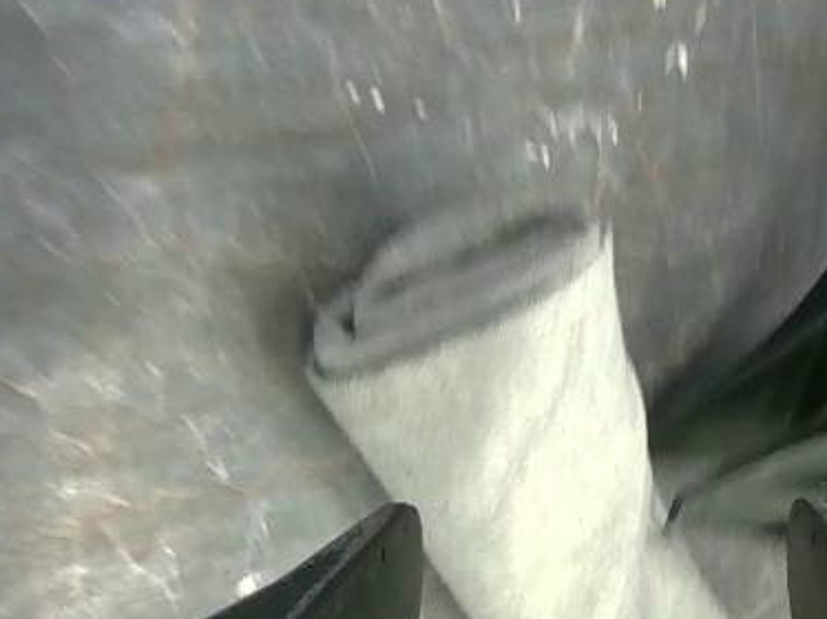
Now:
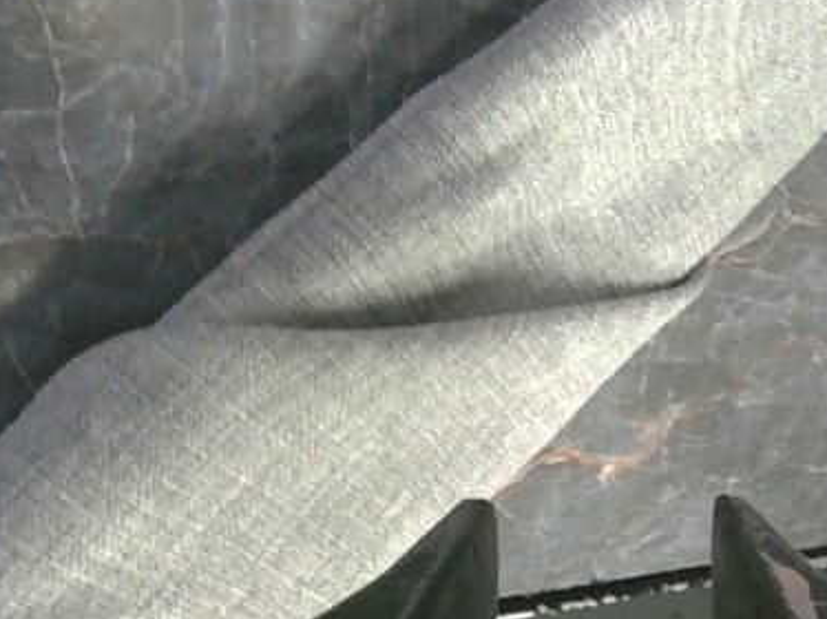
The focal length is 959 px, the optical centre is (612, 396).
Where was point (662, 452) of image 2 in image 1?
out of view
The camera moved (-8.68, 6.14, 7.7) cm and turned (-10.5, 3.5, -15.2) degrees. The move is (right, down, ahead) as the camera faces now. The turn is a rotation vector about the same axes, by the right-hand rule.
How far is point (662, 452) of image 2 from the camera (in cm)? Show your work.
In image 1: out of view, so can't triangulate
Depth by eye ≈ 30.3 cm
